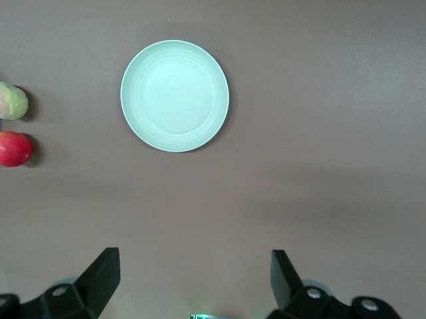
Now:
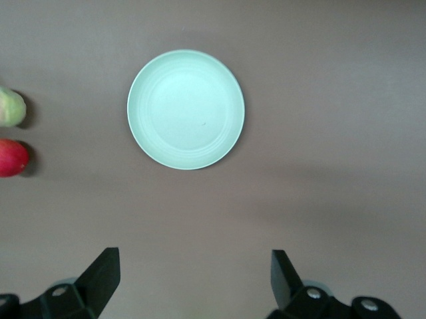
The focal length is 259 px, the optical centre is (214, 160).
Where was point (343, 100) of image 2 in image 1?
[322, 80]
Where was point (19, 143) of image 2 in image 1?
[23, 135]
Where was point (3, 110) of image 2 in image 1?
[7, 104]
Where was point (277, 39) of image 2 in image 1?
[257, 26]
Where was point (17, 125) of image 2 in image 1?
[20, 118]
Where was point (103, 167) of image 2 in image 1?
[101, 154]
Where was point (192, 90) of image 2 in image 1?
[179, 77]
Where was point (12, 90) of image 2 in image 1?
[14, 85]
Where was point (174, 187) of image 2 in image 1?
[167, 170]
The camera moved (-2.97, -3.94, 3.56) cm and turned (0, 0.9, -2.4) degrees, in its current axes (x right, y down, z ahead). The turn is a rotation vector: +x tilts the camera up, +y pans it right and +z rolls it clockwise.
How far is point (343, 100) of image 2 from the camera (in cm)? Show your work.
Match in image 1: (322, 80)
Lens distortion: small
Corrected for the turn = (322, 80) rotated by (0, -0.9, 2.4) degrees = (320, 85)
Disparity in x = 320 - 343 = -23 px
Pixels from centre = 320 - 214 = 106 px
Depth = (focal length * move right - pixels from centre * move ahead) / disparity = (259 * (-2.97) - 106 * 3.56) / (-23) = (-769.23 - 377.36) / (-23) = -1146.59 / (-23) = 49.9 cm
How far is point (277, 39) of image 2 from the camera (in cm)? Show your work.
Match in image 1: (257, 26)
Lens distortion: small
Corrected for the turn = (257, 26) rotated by (0, -0.9, 2.4) degrees = (258, 28)
Disparity in x = 258 - 277 = -19 px
Pixels from centre = 258 - 214 = 44 px
Depth = (focal length * move right - pixels from centre * move ahead) / disparity = (259 * (-2.97) - 44 * 3.56) / (-19) = (-769.23 - 156.64) / (-19) = -925.87 / (-19) = 48.7 cm
